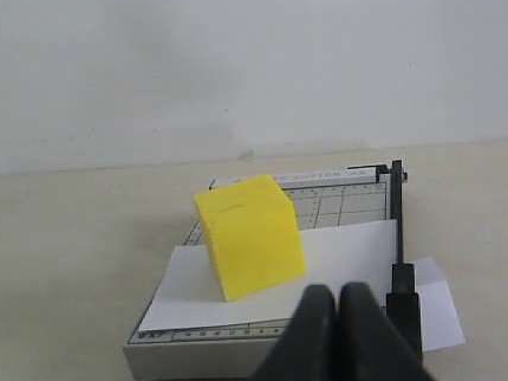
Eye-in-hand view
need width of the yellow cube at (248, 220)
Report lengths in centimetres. 6.2 centimetres
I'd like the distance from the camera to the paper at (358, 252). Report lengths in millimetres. 446 millimetres
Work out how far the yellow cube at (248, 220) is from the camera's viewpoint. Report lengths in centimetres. 39.9 centimetres
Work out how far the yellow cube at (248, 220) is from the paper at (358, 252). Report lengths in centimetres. 9.4 centimetres
